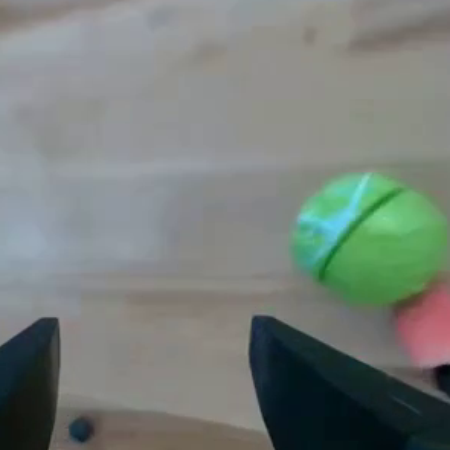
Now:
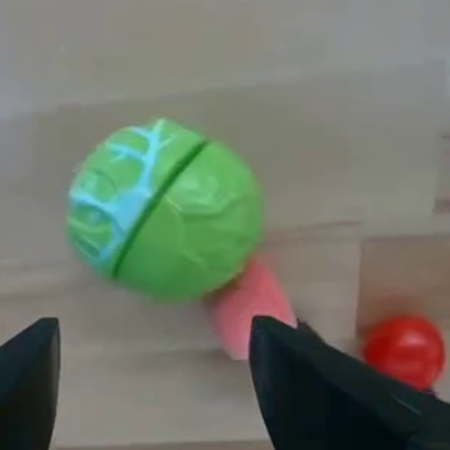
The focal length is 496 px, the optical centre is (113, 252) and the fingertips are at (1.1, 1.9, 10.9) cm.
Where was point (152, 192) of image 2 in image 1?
[356, 216]
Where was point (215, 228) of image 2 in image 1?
[401, 248]
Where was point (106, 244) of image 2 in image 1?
[317, 251]
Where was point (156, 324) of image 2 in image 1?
[350, 328]
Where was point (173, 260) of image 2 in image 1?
[366, 268]
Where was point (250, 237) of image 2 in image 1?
[431, 260]
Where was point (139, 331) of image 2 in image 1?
[336, 332]
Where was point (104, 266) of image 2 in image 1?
[314, 267]
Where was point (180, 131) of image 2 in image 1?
[383, 181]
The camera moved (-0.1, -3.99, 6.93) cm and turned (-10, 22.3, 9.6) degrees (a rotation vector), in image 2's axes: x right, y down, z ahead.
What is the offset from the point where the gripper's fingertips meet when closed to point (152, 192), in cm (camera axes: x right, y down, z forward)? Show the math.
Same point in image 1: (356, 216)
Lens distortion: small
With the camera's turn undone = (356, 216) rotated by (10, -22.3, -9.6) degrees = (135, 112)
Disparity in y = 112 - 192 = -80 px
Pixels from centre = 112 - 252 = -140 px
Depth = (focal length * move down - pixels from centre * move ahead) / disparity = (496 * (-3.99) - (-140) * 6.93) / (-80) = (-1979.04 - (-970.2)) / (-80) = -1008.84 / (-80) = 12.6 cm
Right of the camera = (x - centre x) * depth / focal length = (152 - 113) * 12.6 / 496 = 1.0 cm
Down from the camera = (y - centre y) * depth / focal length = (192 - 252) * 12.6 / 496 = -1.5 cm
From the fingertips = (right, down, depth) - fingertips = (1.0, -1.5, 12.6) - (1.1, 1.9, 10.9) = (-0.1, -3.4, 1.7) cm
Between the fingers? no
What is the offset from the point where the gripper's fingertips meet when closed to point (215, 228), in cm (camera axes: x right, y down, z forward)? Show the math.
Same point in image 1: (401, 248)
Lens distortion: small
With the camera's turn undone = (401, 248) rotated by (10, -22.3, -9.6) degrees = (174, 138)
Disparity in y = 138 - 228 = -90 px
Pixels from centre = 138 - 252 = -114 px
Depth = (focal length * move down - pixels from centre * move ahead) / disparity = (496 * (-3.99) - (-114) * 6.93) / (-90) = (-1979.04 - (-790.02)) / (-90) = -1189.02 / (-90) = 13.2 cm
Right of the camera = (x - centre x) * depth / focal length = (215 - 113) * 13.2 / 496 = 2.7 cm
Down from the camera = (y - centre y) * depth / focal length = (228 - 252) * 13.2 / 496 = -0.6 cm
From the fingertips = (right, down, depth) - fingertips = (2.7, -0.6, 13.2) - (1.1, 1.9, 10.9) = (1.6, -2.5, 2.3) cm
Between the fingers? no
